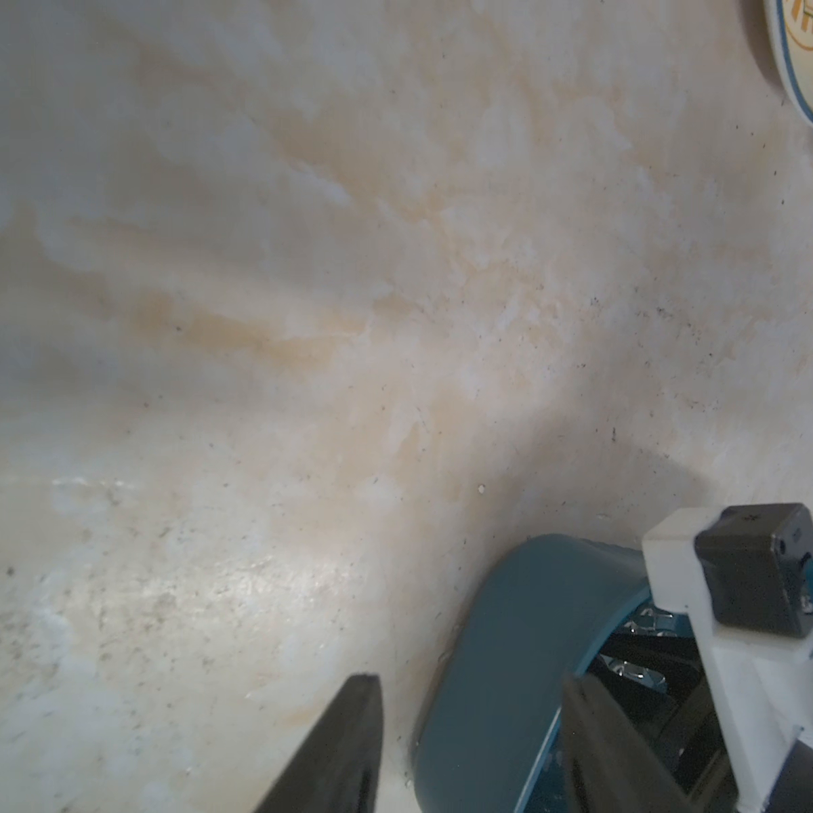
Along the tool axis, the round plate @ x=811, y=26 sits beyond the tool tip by 23.0 centimetres.
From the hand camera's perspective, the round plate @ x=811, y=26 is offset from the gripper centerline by 15.3 centimetres up.
